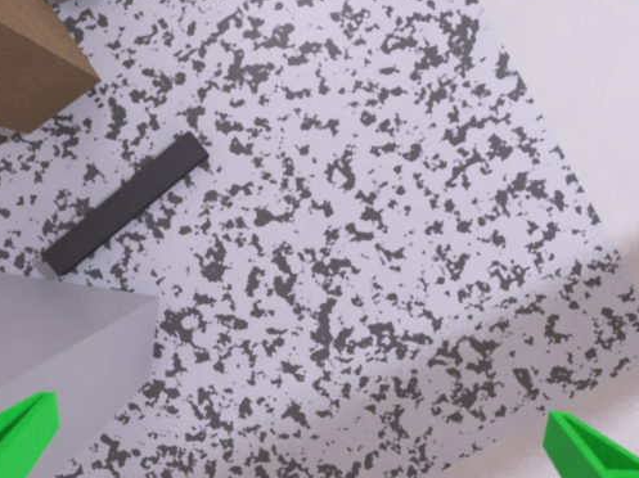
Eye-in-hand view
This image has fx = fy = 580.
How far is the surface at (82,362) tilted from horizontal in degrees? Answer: 90°
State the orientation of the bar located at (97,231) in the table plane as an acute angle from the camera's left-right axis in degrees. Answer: 38°
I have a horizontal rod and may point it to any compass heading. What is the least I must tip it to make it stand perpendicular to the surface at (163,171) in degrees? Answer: 90°
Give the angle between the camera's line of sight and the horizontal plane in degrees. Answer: 87°
